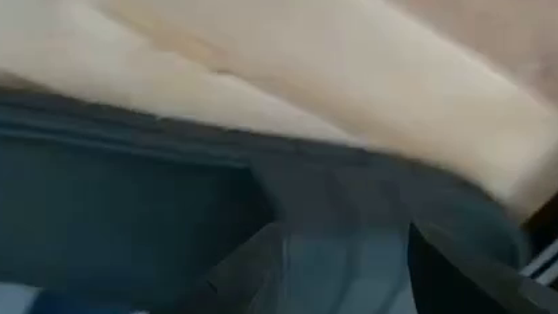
Along the viewing direction, how far away is point x=250, y=10? -> Approx. 15.6 cm.
i need the depth for point x=307, y=165 -> Approx. 18.5 cm.
point x=165, y=161 or point x=523, y=219 nearer to camera -> Point x=165, y=161.
i need the depth for point x=247, y=223 -> Approx. 18.5 cm.
Please verify whether the lens is less than 32 cm from point x=4, y=165. Return a boolean. -> True
From this vantage point, how far off is point x=216, y=133? -> Approx. 18.2 cm.
